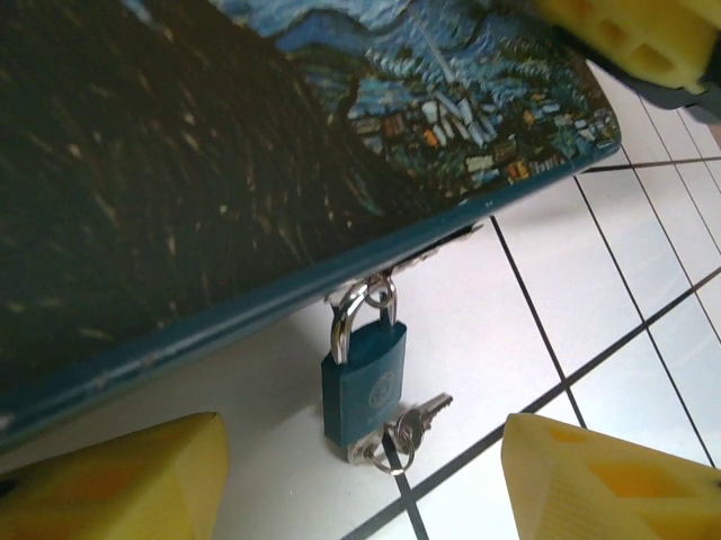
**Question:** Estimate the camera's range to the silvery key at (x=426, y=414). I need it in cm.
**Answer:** About 14.6 cm.

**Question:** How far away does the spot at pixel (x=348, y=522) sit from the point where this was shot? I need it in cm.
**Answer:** About 11.9 cm.

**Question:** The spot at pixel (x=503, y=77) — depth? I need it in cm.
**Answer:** About 9.3 cm.

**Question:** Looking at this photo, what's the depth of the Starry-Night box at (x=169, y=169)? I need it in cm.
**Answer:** Approximately 4.8 cm.

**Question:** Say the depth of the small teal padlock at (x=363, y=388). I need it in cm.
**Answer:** Roughly 10.5 cm from the viewpoint.

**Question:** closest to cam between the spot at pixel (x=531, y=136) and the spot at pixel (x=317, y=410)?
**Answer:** That's the spot at pixel (x=531, y=136).

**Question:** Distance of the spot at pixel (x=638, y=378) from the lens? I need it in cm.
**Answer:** About 23.1 cm from the camera.

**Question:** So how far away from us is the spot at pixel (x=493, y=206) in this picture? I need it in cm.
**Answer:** About 7.6 cm from the camera.

